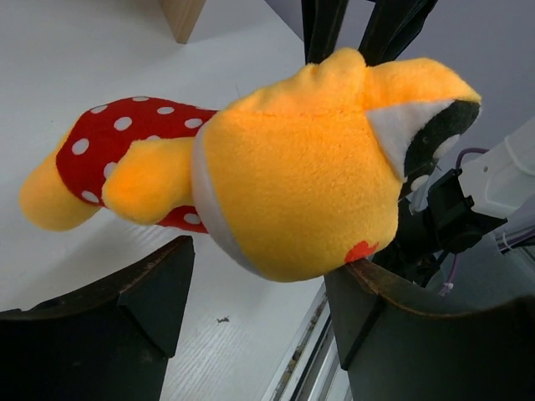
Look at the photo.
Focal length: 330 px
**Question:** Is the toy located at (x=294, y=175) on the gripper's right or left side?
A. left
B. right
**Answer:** B

